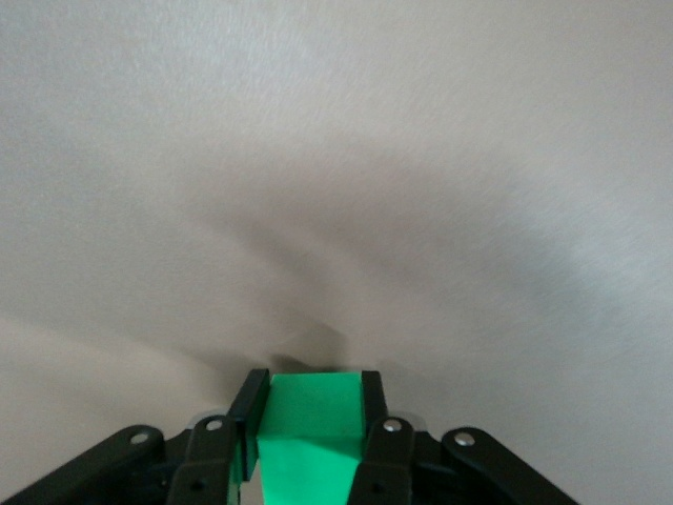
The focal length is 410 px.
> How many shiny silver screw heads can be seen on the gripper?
There are four shiny silver screw heads.
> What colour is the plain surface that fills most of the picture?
The surface is a light grey.
> Tell me the distance from the viewpoint to the spot at [358, 100]. (Unit: mm) Roughly is fine. Leave out the unit.
142
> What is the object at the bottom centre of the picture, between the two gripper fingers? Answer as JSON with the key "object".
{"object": "green block"}
> Which is closer to the camera if you compare the spot at [229, 26] and the spot at [181, 297]?
spot at [229, 26]
> Is the green cube near [312, 410] at a shallower depth than the spot at [605, 323]? Write 1 for yes and 0 for no.
1
